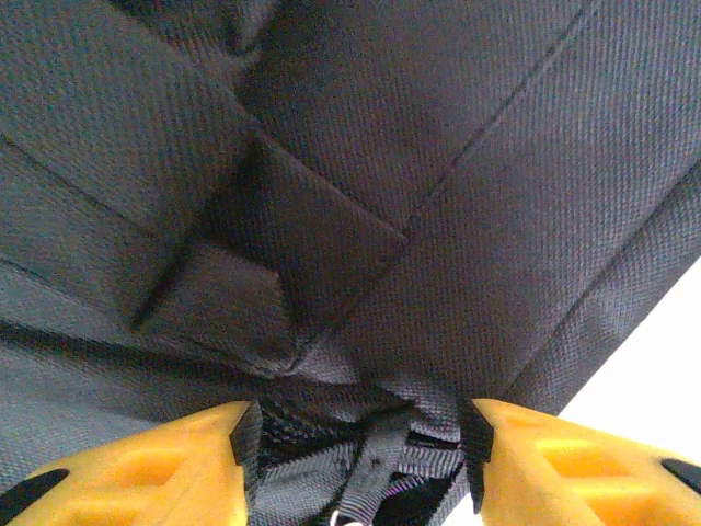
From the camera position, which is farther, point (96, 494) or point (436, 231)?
point (436, 231)

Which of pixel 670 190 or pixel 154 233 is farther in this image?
pixel 670 190

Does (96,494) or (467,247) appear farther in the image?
(467,247)

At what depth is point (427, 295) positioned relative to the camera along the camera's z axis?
9.5cm

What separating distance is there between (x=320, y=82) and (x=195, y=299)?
4.7 cm

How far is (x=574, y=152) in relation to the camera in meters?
0.087

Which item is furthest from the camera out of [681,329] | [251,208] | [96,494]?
[681,329]

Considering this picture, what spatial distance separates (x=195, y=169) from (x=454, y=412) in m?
0.075

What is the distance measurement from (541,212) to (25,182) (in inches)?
3.62

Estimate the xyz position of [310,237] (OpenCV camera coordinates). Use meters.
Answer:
(-0.009, -0.005, 0.087)

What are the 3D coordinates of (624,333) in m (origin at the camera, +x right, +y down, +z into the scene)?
(0.063, 0.016, 0.099)

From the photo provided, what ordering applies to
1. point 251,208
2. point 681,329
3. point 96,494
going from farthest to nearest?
1. point 681,329
2. point 251,208
3. point 96,494

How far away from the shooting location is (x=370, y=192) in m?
0.086

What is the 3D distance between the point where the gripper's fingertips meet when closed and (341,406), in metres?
0.006

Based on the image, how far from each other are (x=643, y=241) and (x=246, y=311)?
86mm

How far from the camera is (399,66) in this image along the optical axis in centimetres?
7.9

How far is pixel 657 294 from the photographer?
96 millimetres

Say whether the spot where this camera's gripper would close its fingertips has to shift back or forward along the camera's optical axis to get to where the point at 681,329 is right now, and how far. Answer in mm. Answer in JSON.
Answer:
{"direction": "forward", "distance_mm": 43}

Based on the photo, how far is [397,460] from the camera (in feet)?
0.325

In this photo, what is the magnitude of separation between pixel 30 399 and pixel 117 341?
25 mm

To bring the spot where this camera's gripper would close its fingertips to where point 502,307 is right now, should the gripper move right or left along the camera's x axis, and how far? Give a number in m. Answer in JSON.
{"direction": "right", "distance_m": 0.031}

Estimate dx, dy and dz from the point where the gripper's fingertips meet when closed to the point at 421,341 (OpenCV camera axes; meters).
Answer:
(0.013, -0.017, 0.003)

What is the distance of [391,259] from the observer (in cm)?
9.3

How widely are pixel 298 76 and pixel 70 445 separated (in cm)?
10.0

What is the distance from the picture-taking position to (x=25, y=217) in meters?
0.064

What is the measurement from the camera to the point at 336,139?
0.082 metres

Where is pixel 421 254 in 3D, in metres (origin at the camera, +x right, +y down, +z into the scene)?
(0.014, -0.002, 0.093)
